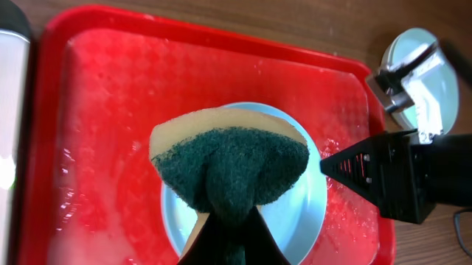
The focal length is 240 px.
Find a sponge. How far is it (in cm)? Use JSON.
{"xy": [228, 153], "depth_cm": 8.0}
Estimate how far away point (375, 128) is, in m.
0.350
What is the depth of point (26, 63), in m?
0.193
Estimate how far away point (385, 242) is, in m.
0.324
